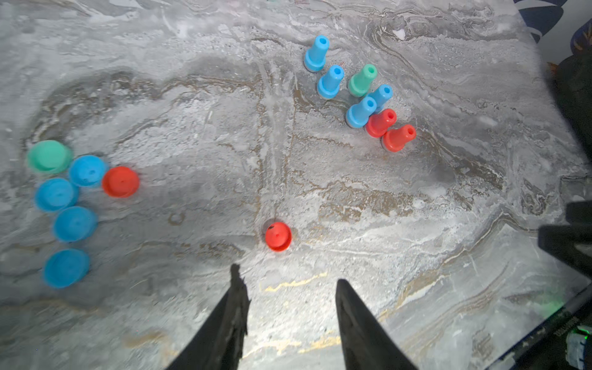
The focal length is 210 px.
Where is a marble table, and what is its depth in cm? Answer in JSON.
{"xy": [191, 112], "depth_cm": 21.4}
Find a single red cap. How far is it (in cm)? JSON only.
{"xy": [278, 236], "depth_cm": 20.5}
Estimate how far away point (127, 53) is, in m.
0.21
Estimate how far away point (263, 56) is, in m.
0.24
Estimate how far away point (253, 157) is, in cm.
21.8
